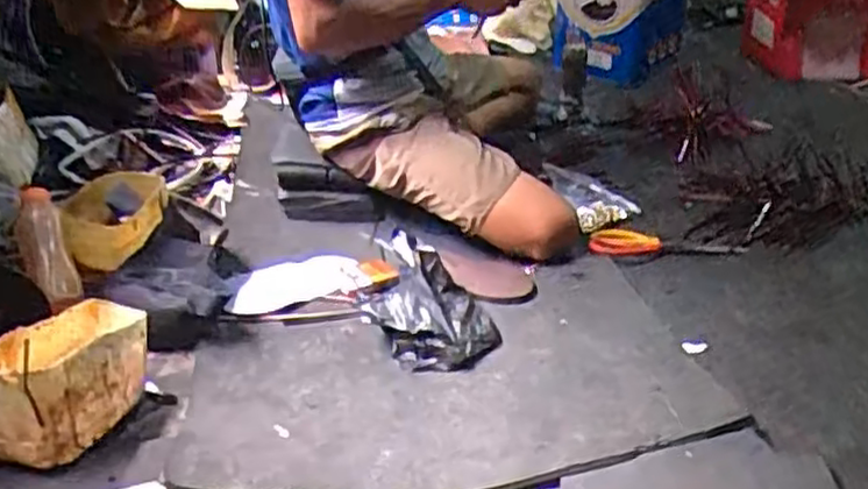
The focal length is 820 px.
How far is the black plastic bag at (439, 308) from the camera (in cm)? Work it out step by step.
Edge pixels: (380, 239), (481, 359)
Actual size parallel to the image plane ≈ 21.6 cm
Size in the image = √((481 − 380)² + (359 − 239)²) = 157 px
Depth = focal length × actual size / size in the image = 820 × 21.6 / 157 = 112.8 cm
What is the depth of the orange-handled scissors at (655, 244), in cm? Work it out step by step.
Edge pixels: (589, 247), (747, 248)
Actual size parallel to the image plane ≈ 25.3 cm
Size in the image = √((747 − 589)² + (248 − 247)²) = 158 px
Depth = focal length × actual size / size in the image = 820 × 25.3 / 158 = 131.3 cm
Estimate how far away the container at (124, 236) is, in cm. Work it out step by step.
Edge pixels: (59, 205), (166, 205)
Actual size parallel to the image plane ≈ 16.8 cm
Size in the image = 166 − 59 = 107 px
Depth = focal length × actual size / size in the image = 820 × 16.8 / 107 = 128.7 cm
